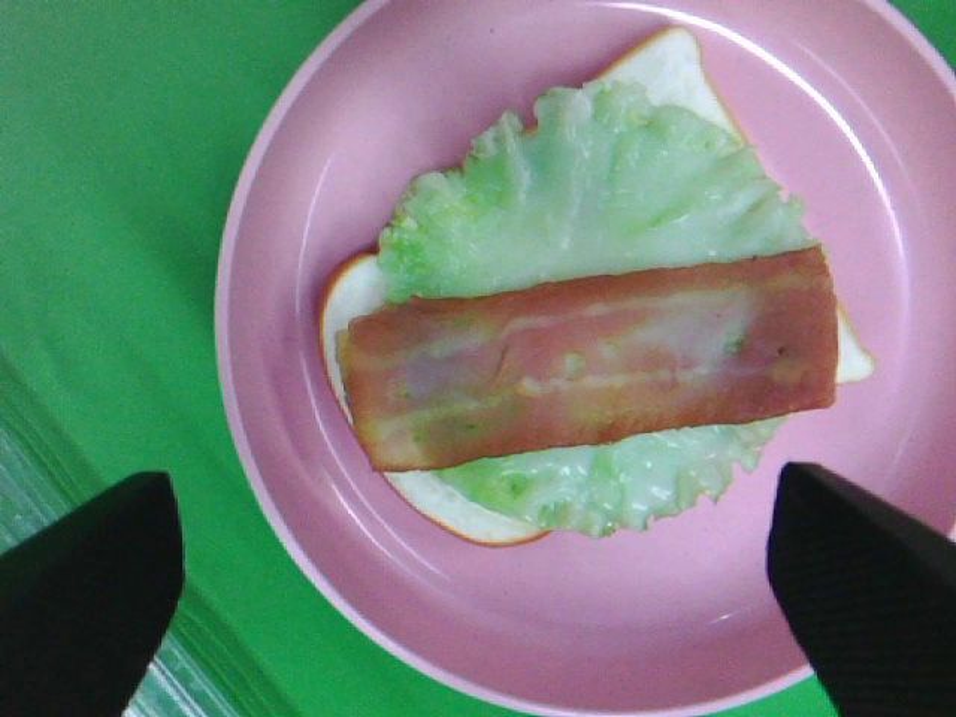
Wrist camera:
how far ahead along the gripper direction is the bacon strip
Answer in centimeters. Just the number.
6.3

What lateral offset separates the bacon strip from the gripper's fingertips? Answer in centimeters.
3.1 to the right

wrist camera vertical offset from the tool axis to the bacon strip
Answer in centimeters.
0.1 up

